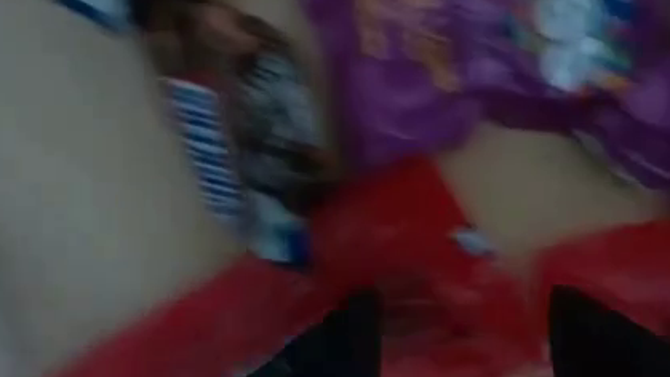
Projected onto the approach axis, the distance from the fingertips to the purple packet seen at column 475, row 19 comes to 0.7 cm.
